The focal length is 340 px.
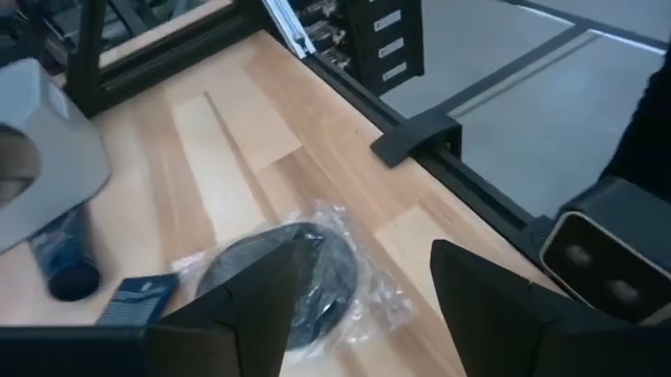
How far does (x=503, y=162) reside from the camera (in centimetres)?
121.4

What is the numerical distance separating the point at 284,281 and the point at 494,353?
0.165ft

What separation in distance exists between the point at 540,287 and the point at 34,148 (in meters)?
0.325

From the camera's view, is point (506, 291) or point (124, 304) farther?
point (124, 304)

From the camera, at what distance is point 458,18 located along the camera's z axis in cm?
189.0

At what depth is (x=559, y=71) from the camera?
4.720 feet

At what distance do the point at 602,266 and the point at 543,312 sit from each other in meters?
0.093

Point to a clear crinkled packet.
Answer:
[333,274]

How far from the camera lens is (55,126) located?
0.843ft

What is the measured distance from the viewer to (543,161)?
1.176 m

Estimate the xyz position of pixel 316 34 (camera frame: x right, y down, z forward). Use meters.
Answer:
(-0.030, -0.220, 0.470)

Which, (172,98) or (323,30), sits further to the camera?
(323,30)

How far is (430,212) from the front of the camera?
7.96 inches

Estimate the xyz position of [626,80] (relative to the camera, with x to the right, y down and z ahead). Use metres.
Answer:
(1.139, -0.442, 1.325)

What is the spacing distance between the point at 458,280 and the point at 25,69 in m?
0.403

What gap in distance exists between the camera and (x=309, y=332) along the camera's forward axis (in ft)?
0.567

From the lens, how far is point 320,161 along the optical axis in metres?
0.252

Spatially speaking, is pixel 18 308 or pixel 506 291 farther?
pixel 18 308
